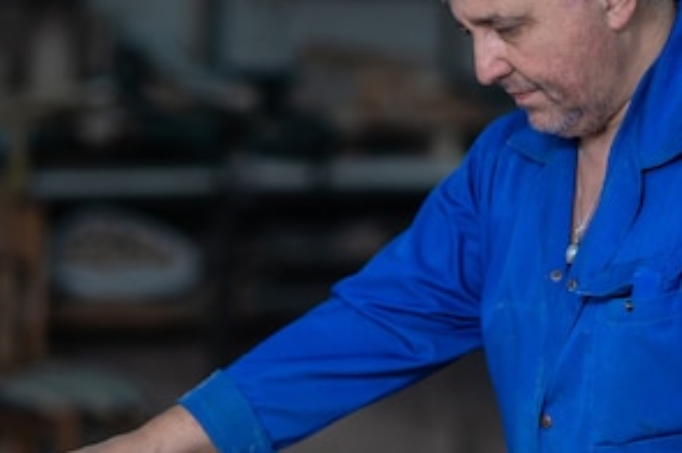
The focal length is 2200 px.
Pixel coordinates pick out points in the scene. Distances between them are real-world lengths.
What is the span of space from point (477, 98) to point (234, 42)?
1056mm

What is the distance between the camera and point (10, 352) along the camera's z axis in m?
6.07

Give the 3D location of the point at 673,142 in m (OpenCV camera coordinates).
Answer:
(0.37, -0.09, 2.46)

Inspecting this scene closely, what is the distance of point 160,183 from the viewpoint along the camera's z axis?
834cm

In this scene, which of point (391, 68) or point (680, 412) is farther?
point (391, 68)

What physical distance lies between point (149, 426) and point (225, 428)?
0.10 meters

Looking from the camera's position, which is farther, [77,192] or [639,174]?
[77,192]

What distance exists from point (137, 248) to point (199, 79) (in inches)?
26.1

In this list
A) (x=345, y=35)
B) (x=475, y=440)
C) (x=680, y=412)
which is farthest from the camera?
(x=345, y=35)

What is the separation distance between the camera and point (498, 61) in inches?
96.9

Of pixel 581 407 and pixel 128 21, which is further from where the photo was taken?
pixel 128 21

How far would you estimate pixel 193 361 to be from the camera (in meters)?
8.51

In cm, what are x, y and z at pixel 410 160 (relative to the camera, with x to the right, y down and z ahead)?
(27, -26, 853)

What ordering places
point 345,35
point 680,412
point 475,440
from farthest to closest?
point 345,35, point 475,440, point 680,412

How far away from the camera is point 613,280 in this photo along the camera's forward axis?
247 cm

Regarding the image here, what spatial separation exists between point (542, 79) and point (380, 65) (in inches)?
245

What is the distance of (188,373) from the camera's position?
840cm

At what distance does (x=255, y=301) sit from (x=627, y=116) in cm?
579

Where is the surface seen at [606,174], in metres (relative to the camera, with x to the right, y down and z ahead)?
(0.31, -0.06, 2.56)

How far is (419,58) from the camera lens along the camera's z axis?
915 cm

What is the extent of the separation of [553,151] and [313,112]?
5.79 meters

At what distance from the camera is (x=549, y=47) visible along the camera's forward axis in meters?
2.44

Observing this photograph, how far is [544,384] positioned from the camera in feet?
8.41
